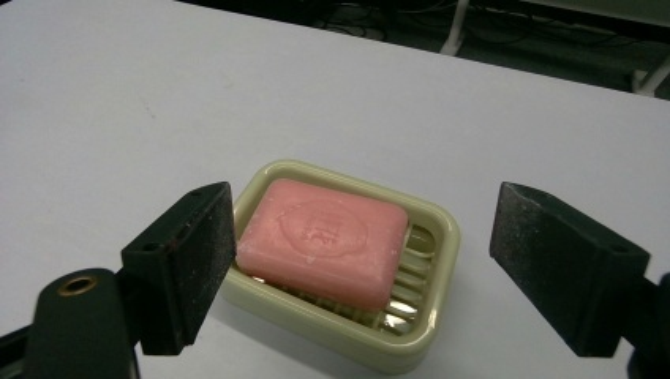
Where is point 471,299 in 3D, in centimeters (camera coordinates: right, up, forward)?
(7.7, -6.0, 19.0)

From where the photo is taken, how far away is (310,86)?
12.24 inches

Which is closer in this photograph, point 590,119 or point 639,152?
point 639,152

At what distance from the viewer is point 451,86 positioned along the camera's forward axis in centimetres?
30.6

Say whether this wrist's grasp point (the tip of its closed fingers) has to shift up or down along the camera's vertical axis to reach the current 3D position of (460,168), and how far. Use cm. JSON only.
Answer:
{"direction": "up", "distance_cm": 2.4}

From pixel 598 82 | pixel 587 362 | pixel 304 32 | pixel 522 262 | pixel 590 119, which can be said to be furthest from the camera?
pixel 598 82

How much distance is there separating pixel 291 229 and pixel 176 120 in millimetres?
182

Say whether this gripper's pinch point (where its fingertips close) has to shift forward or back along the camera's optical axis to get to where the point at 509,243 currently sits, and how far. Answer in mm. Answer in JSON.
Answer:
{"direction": "back", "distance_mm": 19}

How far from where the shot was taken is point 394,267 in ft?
0.53

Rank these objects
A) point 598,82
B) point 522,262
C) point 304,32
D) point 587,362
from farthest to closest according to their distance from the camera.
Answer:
point 598,82
point 304,32
point 587,362
point 522,262

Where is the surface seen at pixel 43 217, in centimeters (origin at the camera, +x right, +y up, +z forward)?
(-19.7, -1.8, 23.1)

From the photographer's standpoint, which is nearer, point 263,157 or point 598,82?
point 263,157

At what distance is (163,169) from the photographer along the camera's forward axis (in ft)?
0.83

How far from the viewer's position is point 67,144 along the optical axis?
0.27 meters

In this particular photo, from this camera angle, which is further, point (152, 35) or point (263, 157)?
point (152, 35)

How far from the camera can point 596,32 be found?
1.58m

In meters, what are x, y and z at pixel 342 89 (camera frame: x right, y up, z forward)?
(0.008, 0.091, 0.308)

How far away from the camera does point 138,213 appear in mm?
231

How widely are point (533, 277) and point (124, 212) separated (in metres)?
0.24

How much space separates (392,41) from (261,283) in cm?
155.4

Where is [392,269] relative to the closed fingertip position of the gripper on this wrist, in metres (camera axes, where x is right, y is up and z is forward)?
(0.018, -0.028, 0.047)

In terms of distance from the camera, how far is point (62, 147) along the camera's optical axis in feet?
0.89

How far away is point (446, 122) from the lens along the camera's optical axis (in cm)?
27.7

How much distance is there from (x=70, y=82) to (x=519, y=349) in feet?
1.38

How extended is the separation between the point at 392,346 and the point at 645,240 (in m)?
0.18

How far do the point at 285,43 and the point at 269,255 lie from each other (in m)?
0.27

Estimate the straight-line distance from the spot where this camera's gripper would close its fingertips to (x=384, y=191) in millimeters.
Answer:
86
